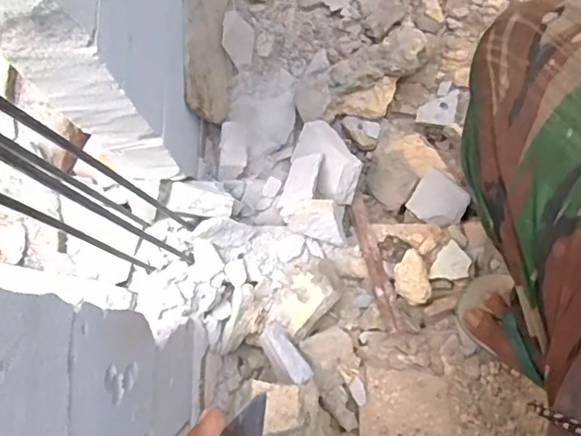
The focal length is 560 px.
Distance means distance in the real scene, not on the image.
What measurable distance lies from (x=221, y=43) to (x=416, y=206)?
0.40 metres

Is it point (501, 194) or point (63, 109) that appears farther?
point (63, 109)

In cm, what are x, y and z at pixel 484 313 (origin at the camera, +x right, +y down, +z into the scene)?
(25.2, 12.4, 72.0)

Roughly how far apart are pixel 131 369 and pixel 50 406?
0.16 metres

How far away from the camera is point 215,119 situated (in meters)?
0.83

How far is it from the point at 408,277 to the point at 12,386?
1.827 ft

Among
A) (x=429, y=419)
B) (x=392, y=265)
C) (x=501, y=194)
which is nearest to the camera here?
(x=501, y=194)

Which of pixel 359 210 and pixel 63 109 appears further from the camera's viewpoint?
pixel 359 210

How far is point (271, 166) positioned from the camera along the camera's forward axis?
33.93 inches

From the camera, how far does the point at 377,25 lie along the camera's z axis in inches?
33.17

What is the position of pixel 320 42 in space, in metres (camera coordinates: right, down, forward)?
(0.048, -0.279, 0.885)

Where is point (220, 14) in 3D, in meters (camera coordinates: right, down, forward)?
(-0.109, -0.317, 0.868)

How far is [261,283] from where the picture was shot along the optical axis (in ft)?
2.55

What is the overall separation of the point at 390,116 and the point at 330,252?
9.97 inches

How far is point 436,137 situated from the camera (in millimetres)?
863

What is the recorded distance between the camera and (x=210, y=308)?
796 millimetres

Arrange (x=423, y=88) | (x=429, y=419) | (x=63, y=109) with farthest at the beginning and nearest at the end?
(x=423, y=88) → (x=429, y=419) → (x=63, y=109)

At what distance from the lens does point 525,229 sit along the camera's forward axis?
1.399 ft

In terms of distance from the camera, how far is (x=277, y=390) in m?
0.63

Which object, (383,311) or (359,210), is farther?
(359,210)

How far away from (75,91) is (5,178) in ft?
1.38

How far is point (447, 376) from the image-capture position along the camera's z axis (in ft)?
2.42

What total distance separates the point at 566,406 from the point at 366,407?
0.40 m
